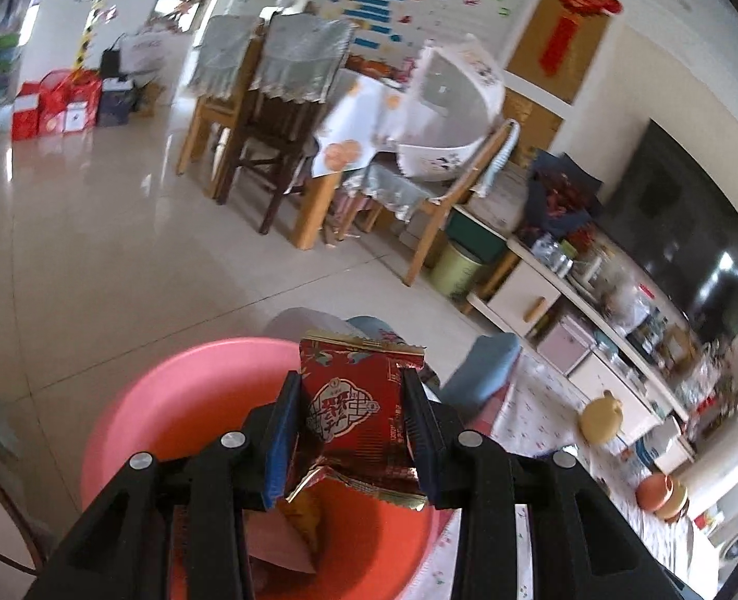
What is the Euclidean distance between the red snack wrapper @ column 358, row 412 and the pink basin @ column 149, row 417? Measure in millimetres. Answer in a sentence. -> The segment joining the red snack wrapper @ column 358, row 412 and the pink basin @ column 149, row 417 has a length of 157 millimetres.
Has the blue cushion @ column 478, row 375 got more than 300 millimetres of space between it and the camera? (Y/N) -> Y
For point column 465, row 398 and the pink basin @ column 149, row 417, which is farther from the camera? Answer in a sentence. -> Checking point column 465, row 398 against the pink basin @ column 149, row 417, the farther from the camera turns out to be point column 465, row 398.
Say which is more distant from the camera: the red snack wrapper @ column 358, row 412 or point column 117, row 180. Answer in a sentence. -> Of the two, the red snack wrapper @ column 358, row 412 and point column 117, row 180, the farther is point column 117, row 180.
